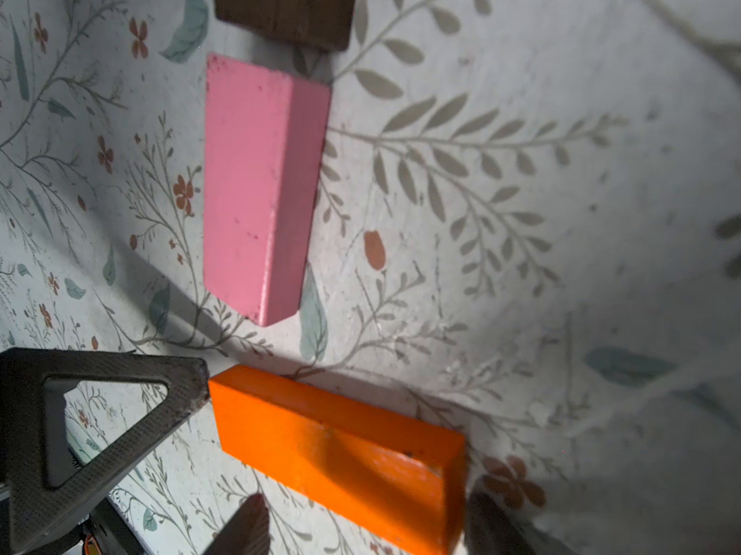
Operator: What size is the pink block at (266, 109) along its longest edge (cm)?
Robot: ~5.9 centimetres
Operator: I'm about to grab the pink block at (266, 109). How wide is it (cm)?
Robot: ~3.1 centimetres
